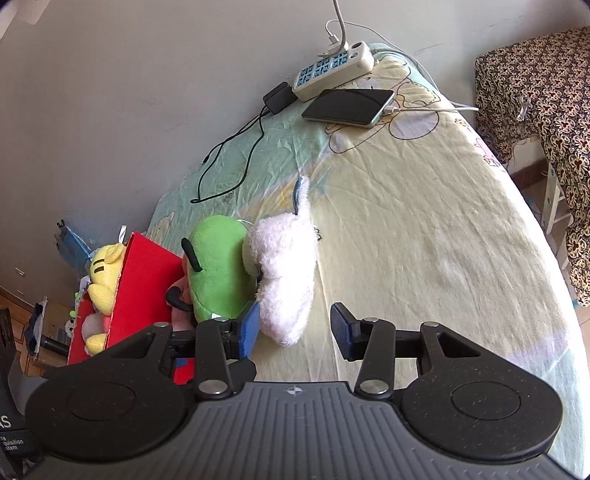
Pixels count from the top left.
Please report the distance between the lens and the spot at pixel (382, 26).
Answer:
Approximately 43.0 cm.
depth check: the spot at pixel (118, 254) beyond the spot at pixel (472, 161)? Write 1 for yes and 0 for no.
Answer:
1
Need depth of the spot at pixel (107, 222) from the camera.
Answer:
Approximately 85.4 cm.
Checking: how far is the spot at pixel (472, 121) from my camera right now?
Answer:
Approximately 61.4 cm.
Order the spot at pixel (164, 365) and the spot at pixel (393, 30) by distance to the camera: which is closest?
Answer:
The spot at pixel (164, 365).
Give me the direct distance from the spot at pixel (472, 121) to the spot at pixel (382, 26).
Answer:
Approximately 38.6 cm.
what's the real distance the spot at pixel (164, 365) to the spot at pixel (118, 254)
Answer:
Approximately 29.3 cm.
